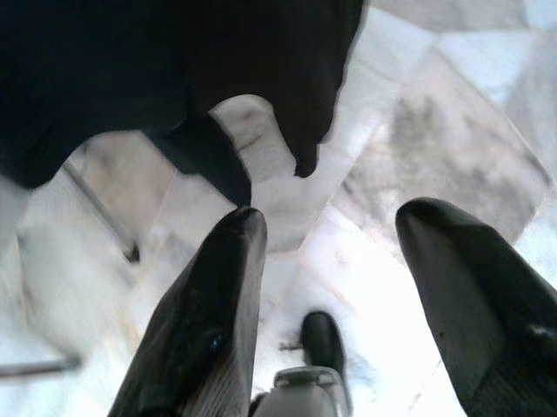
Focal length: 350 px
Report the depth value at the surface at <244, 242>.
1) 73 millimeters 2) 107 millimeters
1

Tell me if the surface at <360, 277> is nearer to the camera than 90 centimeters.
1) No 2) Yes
2

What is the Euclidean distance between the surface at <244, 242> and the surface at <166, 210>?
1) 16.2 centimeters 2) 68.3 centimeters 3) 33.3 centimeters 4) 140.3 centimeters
2

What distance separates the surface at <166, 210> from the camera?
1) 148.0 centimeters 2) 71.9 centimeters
2

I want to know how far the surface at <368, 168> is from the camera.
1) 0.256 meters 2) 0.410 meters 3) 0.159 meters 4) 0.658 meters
4

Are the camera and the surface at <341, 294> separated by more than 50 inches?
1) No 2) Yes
1

